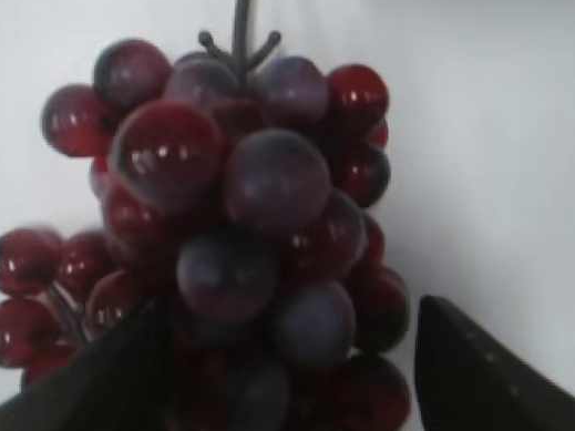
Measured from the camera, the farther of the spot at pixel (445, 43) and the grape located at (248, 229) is the spot at pixel (445, 43).
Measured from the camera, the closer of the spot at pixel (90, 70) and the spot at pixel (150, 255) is the spot at pixel (150, 255).
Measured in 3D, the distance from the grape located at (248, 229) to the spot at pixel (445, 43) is 0.107 m.
